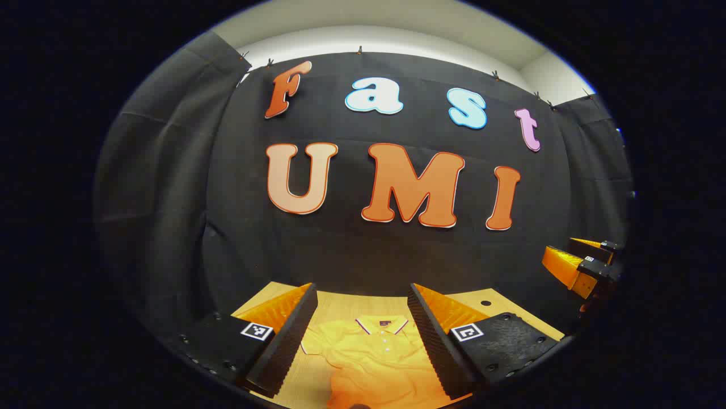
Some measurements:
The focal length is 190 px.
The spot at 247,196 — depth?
I'd estimate 25.6 inches.
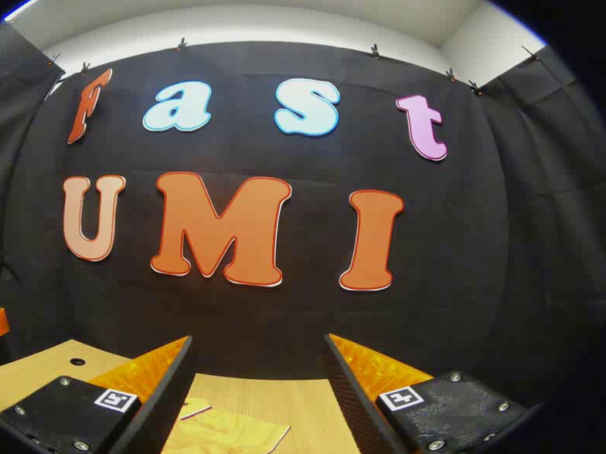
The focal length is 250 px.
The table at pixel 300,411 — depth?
I'd estimate 18.1 inches.
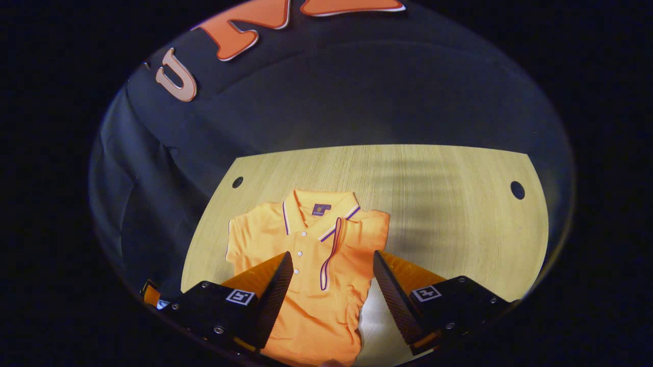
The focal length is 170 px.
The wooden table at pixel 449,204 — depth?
I'd estimate 9.6 inches.
